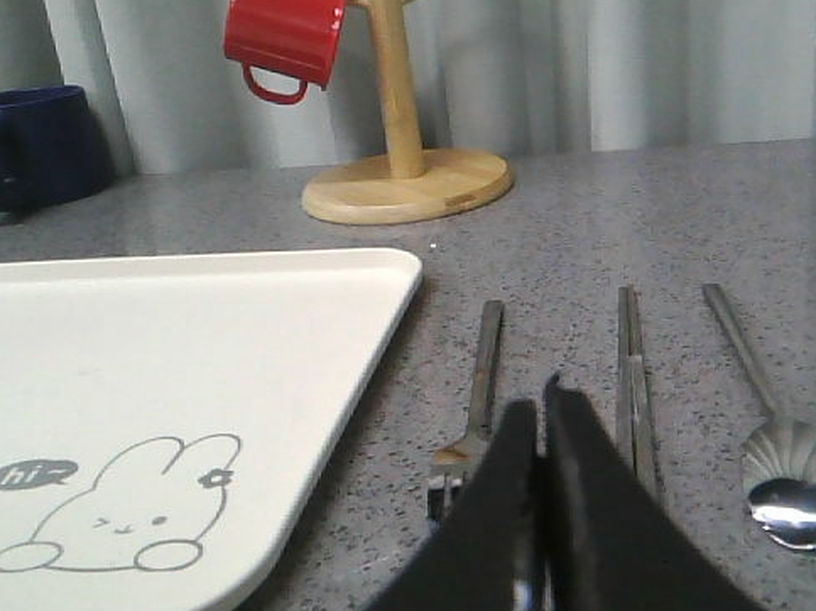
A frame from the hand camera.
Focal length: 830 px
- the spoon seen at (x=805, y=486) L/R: right
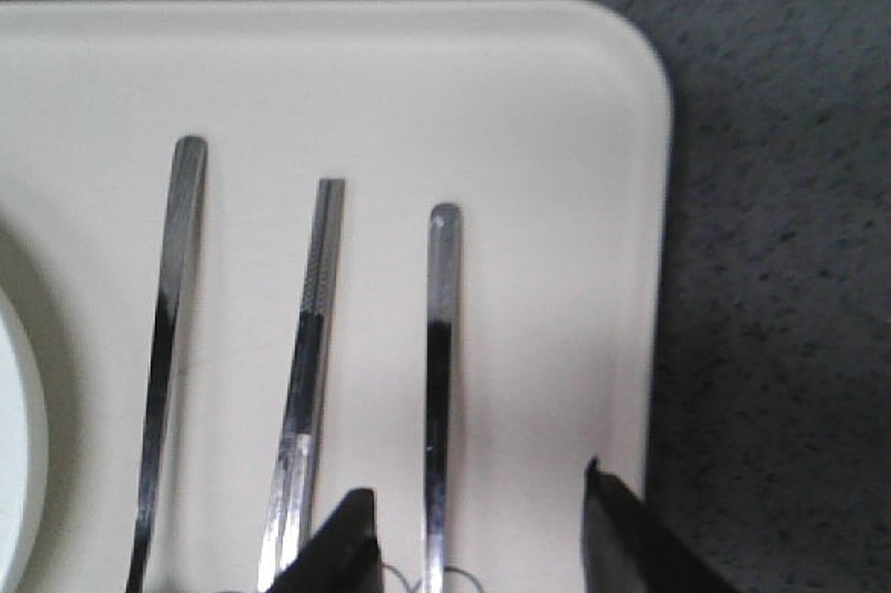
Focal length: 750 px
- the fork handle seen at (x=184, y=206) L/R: left
